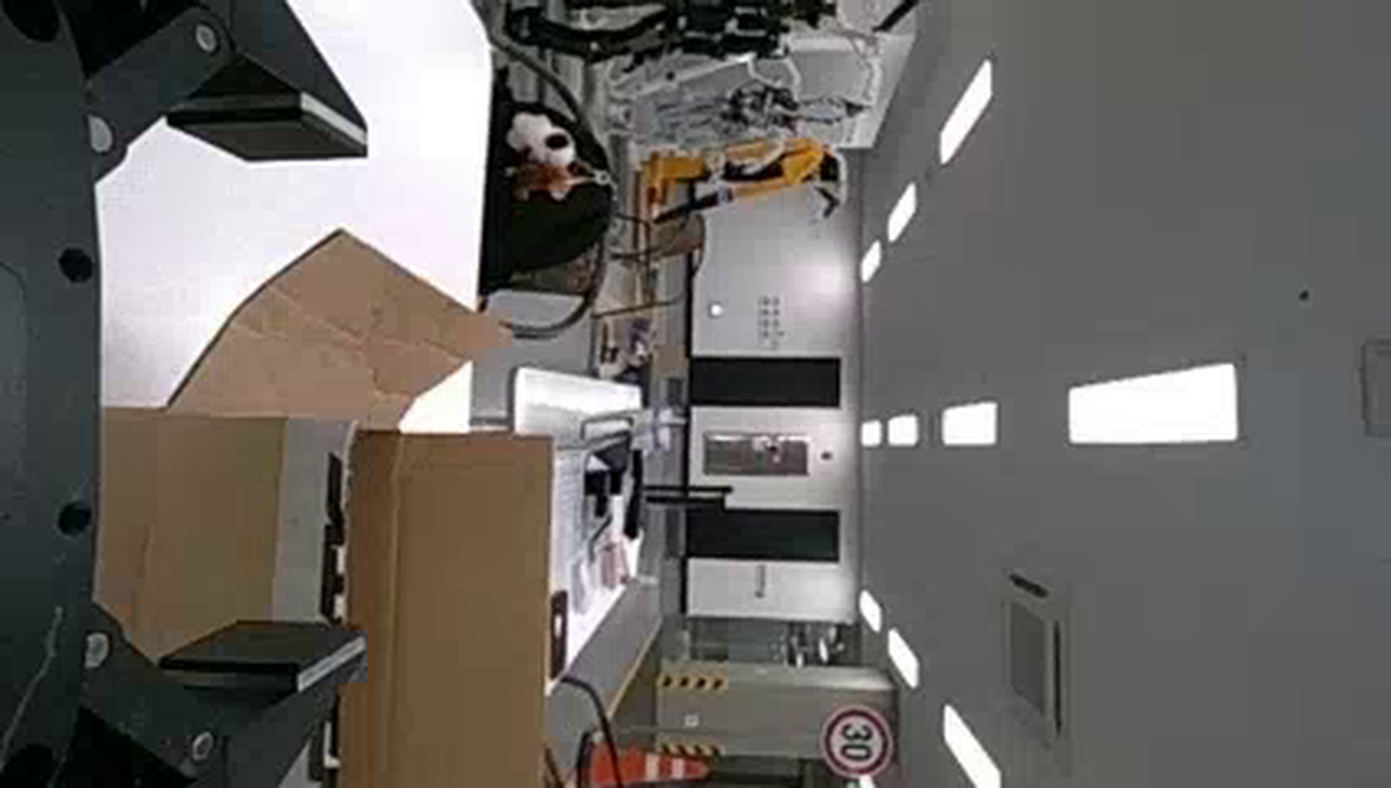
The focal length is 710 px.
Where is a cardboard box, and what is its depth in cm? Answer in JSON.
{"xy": [214, 490], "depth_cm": 19.1}
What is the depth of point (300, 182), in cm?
41.7
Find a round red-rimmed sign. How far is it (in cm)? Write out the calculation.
Location: (857, 737)
Endpoints: (825, 742), (890, 742)
Span in pixels = 890 - 825 = 65 px
True span ≈ 42.5 cm
Distance from the camera = focal length * true span / span in pixels = 710 * 42.5 / 65 = 464.2 cm
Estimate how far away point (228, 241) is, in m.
0.362
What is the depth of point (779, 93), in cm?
394.9
